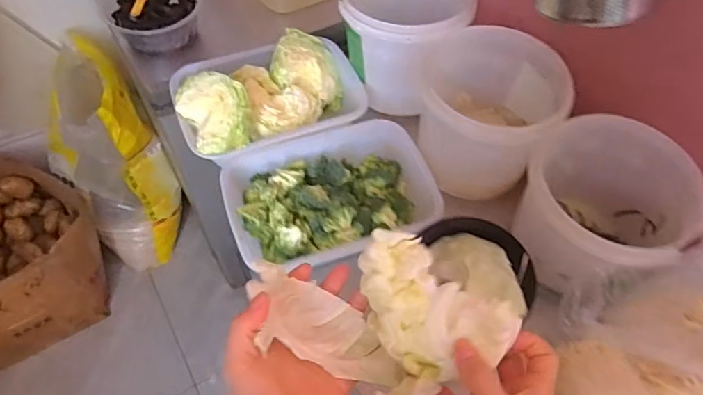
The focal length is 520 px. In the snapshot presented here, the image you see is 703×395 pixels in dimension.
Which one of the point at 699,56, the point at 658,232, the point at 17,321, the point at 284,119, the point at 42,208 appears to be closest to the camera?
the point at 699,56

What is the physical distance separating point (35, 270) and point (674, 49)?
4.711 feet

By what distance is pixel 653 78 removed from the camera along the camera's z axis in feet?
2.239

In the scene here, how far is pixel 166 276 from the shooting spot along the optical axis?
5.546ft

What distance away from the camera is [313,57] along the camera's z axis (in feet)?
2.983

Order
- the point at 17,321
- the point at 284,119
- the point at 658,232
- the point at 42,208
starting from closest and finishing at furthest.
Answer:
the point at 658,232, the point at 284,119, the point at 17,321, the point at 42,208

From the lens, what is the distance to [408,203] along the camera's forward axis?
30.68 inches

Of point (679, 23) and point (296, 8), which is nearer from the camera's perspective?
point (679, 23)

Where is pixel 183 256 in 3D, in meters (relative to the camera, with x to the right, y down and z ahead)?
(-0.553, 0.194, 1.717)

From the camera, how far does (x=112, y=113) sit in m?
1.210

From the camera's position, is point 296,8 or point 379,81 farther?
point 296,8

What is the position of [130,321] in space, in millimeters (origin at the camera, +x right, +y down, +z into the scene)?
(-670, 378, 1582)

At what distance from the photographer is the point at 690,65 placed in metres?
0.631

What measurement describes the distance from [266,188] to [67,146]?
0.810 m

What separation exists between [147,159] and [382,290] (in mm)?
1211

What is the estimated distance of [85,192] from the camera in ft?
4.744

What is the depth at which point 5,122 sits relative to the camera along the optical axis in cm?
148.2

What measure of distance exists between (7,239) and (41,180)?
0.638 ft

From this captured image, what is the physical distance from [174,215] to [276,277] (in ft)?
4.295

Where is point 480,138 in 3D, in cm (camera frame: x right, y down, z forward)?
(18.6, -8.4, 73.5)

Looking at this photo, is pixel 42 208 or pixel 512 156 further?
pixel 42 208

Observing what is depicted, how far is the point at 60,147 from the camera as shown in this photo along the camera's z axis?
52.12 inches

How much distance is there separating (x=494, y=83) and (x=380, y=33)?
0.718 ft
